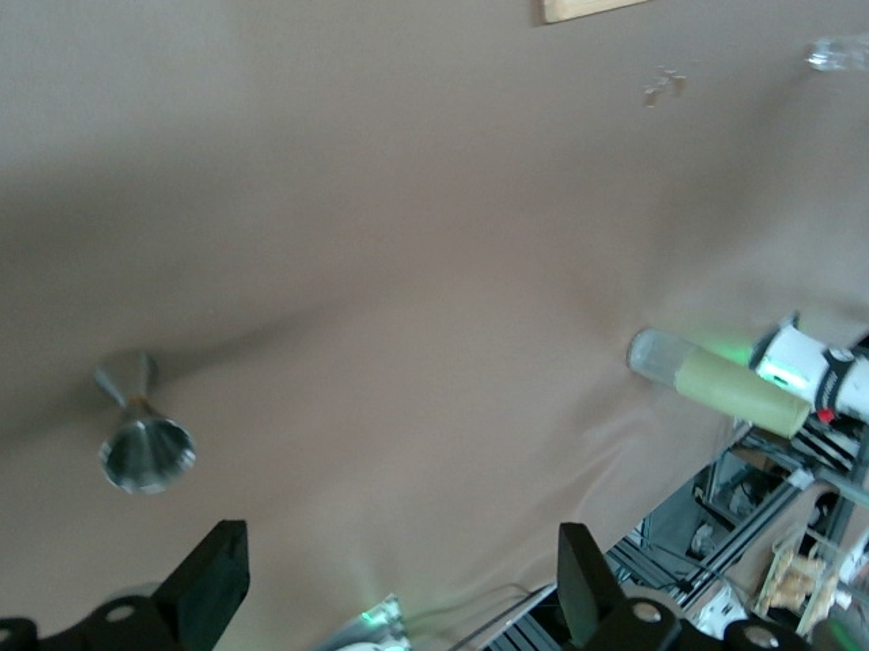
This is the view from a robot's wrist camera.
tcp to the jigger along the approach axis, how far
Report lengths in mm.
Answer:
154 mm
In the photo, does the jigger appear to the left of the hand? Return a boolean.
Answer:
true
